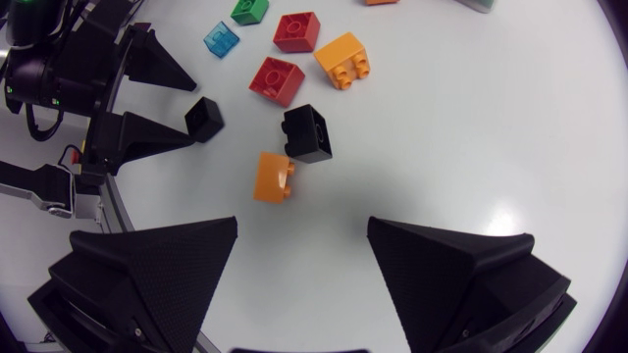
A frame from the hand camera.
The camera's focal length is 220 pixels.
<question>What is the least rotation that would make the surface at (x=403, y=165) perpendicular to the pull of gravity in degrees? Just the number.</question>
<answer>0</answer>
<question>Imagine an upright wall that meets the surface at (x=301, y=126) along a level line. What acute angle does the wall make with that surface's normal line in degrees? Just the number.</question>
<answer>0</answer>
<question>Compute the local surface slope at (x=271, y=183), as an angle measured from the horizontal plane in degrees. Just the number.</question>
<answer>31</answer>
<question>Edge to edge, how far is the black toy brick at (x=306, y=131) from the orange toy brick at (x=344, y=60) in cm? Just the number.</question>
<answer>2.3</answer>
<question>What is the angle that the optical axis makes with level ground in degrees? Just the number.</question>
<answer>69</answer>
